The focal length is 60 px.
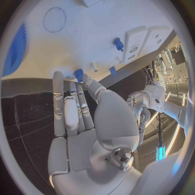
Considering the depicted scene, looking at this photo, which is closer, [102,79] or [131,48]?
[131,48]

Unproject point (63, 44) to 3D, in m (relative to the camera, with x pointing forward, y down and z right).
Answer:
(0.052, -0.056, -0.043)

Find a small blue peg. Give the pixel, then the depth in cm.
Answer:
[79,73], 11.8 cm

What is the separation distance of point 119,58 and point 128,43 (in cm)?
5.1

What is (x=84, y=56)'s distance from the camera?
92 millimetres

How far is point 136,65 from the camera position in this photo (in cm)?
27.5

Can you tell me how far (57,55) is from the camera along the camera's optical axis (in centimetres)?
6.1

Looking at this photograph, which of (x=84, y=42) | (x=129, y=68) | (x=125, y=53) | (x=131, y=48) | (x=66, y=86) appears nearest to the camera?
(x=84, y=42)

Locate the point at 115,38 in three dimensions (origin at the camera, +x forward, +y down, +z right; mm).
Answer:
(75, -87, 37)

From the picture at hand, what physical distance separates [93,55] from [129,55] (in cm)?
11.7

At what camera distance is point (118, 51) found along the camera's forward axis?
0.365ft

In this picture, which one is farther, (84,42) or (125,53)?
(125,53)

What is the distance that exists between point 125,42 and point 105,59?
0.06m

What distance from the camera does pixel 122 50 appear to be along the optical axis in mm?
81

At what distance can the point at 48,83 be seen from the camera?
10.6 cm

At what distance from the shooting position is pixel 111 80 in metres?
0.40

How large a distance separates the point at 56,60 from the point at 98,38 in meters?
0.07

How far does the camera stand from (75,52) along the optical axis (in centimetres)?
7.4
